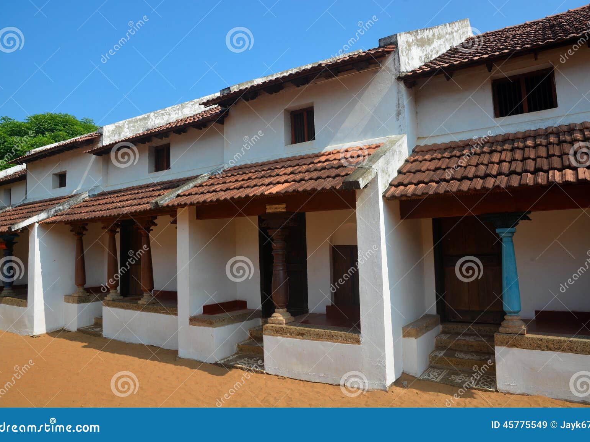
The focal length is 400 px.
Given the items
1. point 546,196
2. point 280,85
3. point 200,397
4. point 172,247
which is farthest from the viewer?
point 172,247

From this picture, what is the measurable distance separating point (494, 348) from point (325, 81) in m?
5.63

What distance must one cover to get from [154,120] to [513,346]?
11815mm

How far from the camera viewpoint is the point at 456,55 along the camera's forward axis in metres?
7.74

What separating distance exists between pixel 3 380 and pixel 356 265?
723 centimetres

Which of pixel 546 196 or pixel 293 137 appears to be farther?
pixel 293 137

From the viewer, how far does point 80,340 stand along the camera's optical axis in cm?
1051

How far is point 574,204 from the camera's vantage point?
521 centimetres

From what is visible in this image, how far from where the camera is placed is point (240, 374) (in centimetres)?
724

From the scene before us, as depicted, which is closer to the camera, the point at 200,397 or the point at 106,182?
the point at 200,397

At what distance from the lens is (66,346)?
32.9 ft

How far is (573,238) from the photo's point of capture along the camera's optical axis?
6.58 meters

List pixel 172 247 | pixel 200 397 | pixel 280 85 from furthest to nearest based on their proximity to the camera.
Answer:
1. pixel 172 247
2. pixel 280 85
3. pixel 200 397

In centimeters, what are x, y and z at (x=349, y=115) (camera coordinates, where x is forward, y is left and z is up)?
(774, -106, 205)

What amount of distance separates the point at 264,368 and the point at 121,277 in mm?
7455

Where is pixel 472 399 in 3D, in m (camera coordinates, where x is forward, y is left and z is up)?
(5.49, -2.45, -2.46)

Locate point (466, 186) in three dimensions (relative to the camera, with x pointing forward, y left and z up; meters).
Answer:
(5.47, -2.35, 0.47)

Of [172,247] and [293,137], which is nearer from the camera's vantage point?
[293,137]

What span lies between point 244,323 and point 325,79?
5334 mm

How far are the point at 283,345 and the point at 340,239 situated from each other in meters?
2.73

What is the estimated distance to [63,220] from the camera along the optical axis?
35.2 feet

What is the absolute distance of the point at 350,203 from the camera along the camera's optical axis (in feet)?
21.2

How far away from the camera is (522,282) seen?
6940mm
